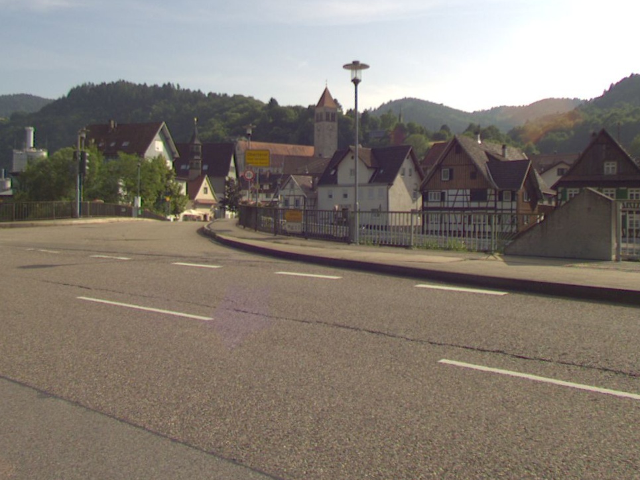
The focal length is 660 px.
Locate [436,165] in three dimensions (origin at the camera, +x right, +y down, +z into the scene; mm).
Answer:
(13750, -8573, 77912)

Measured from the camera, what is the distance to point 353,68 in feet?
61.0

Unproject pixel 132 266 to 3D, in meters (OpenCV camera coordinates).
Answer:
(-3.96, 0.54, 14.01)

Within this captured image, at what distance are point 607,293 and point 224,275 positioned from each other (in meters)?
6.48

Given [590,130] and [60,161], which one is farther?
[60,161]

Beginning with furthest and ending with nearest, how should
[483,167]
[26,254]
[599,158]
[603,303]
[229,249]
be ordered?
1. [483,167]
2. [599,158]
3. [229,249]
4. [26,254]
5. [603,303]

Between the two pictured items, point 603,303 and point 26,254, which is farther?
point 26,254

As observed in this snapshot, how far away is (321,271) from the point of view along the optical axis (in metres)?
13.1

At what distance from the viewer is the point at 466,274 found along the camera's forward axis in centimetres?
1091

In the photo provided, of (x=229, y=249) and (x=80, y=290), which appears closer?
(x=80, y=290)

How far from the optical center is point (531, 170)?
74.9 meters

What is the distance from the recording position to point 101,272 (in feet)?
43.3

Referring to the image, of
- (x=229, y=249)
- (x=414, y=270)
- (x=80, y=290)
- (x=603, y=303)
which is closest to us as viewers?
(x=603, y=303)

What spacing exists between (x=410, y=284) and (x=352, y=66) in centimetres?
933

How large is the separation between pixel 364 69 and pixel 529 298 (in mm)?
10959

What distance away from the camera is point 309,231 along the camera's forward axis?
1976 centimetres

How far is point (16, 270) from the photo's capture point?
1357 cm

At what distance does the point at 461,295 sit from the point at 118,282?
5816 millimetres

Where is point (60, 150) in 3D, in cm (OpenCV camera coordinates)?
(-3079, -1034, 7751)

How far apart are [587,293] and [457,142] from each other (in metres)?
68.8

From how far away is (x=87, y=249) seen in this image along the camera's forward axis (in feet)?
60.0

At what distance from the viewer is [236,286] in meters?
10.8

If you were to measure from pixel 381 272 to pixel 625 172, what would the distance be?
6288 centimetres
